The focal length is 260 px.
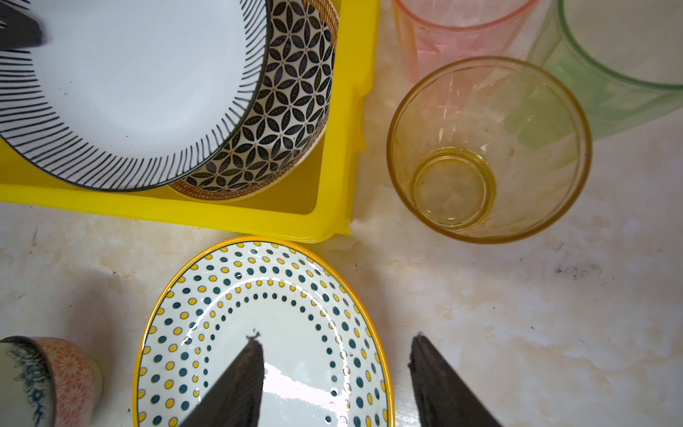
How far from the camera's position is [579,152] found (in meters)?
0.110

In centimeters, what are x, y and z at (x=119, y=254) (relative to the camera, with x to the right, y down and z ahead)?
(-24.1, 4.1, 27.8)

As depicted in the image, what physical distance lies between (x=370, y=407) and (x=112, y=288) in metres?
0.284

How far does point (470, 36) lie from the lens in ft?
0.425

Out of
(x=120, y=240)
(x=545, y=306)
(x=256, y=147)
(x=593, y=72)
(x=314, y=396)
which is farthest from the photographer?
(x=120, y=240)

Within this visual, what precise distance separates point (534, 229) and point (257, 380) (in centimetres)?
11.8

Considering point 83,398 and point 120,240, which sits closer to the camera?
point 83,398

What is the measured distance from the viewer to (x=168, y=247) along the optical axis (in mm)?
263

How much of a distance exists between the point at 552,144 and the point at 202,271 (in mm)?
249

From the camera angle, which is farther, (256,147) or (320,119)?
(256,147)

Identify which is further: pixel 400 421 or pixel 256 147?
pixel 256 147

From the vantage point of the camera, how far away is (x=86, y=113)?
0.194m

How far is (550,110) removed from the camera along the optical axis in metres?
0.120

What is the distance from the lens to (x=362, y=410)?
0.191m

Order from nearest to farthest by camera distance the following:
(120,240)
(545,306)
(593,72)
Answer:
(593,72) < (545,306) < (120,240)

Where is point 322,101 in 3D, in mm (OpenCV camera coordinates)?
(-17, -92, 223)

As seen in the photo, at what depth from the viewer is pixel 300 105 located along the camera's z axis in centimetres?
23.6

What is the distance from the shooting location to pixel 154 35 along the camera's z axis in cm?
19.2

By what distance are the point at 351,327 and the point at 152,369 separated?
0.556 feet

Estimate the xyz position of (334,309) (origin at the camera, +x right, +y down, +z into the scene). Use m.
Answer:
(-0.006, 0.070, 0.207)

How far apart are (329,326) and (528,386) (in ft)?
0.459

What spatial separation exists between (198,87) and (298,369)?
223 millimetres

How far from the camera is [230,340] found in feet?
0.760
